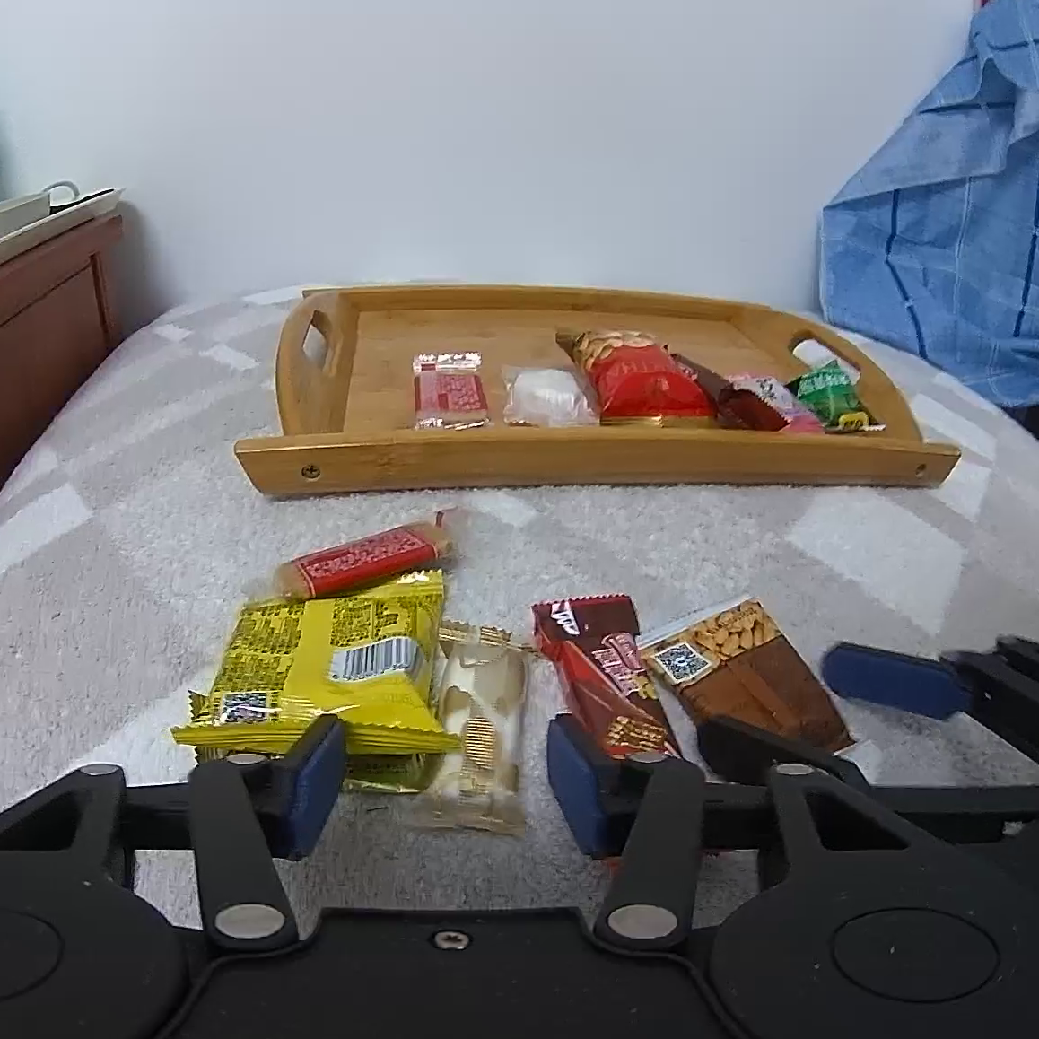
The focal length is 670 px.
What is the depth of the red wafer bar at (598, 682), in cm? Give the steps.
Actual size ≈ 2.7 cm
Endpoints: (564, 693), (645, 668)
Size in pixels = √((645 - 564)² + (693 - 668)²) = 85 px
Distance = focal length · actual size / size in pixels = 670 · 2.7 / 85 = 21.3 cm
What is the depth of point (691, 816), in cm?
8.3
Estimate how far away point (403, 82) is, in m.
0.547
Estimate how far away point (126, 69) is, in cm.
49.1
